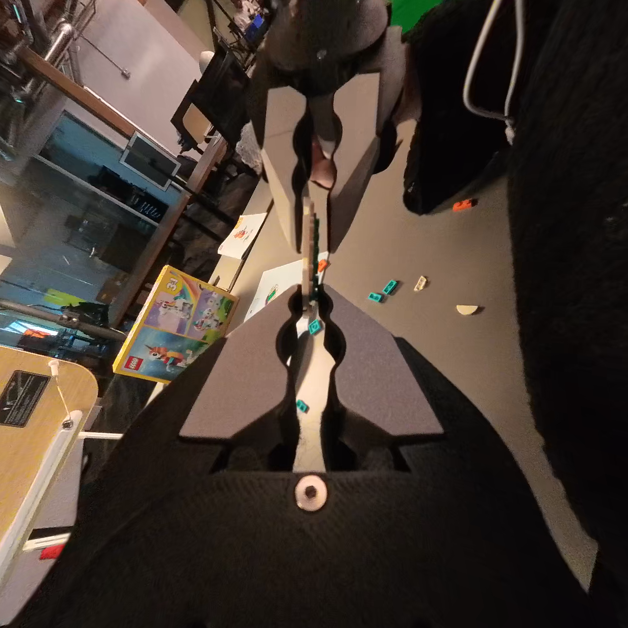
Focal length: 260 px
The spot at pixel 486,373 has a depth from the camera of 0.195 metres.
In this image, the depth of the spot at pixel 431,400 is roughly 0.073 metres.
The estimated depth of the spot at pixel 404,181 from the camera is 0.310 metres.
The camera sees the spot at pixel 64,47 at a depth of 3.652 metres.
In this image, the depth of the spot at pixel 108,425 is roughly 3.537 metres.
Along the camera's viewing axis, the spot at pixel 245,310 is 0.503 metres out.
